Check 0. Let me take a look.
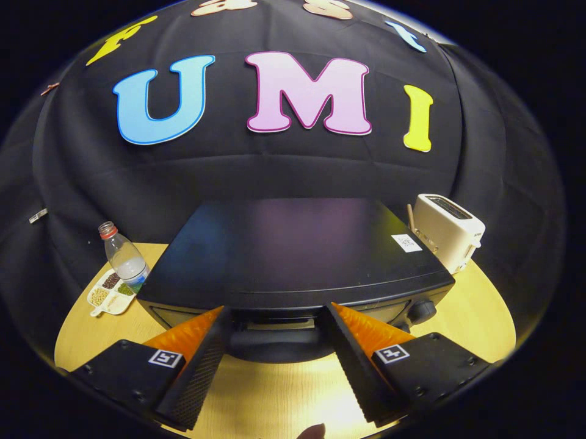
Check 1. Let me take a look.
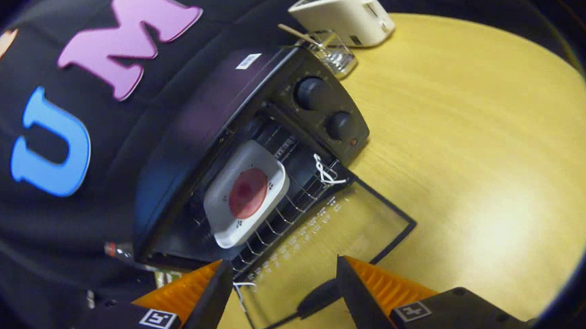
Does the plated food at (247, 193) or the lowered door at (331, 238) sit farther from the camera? The plated food
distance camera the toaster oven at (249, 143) 14.1 inches
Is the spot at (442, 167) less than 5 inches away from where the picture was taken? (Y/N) N
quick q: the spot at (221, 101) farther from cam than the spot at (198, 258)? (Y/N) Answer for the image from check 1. N
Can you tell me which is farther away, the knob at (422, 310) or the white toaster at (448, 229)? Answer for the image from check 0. The white toaster
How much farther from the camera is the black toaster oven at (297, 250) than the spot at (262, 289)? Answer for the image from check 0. 2.0 inches
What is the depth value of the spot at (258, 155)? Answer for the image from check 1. 13.3 inches
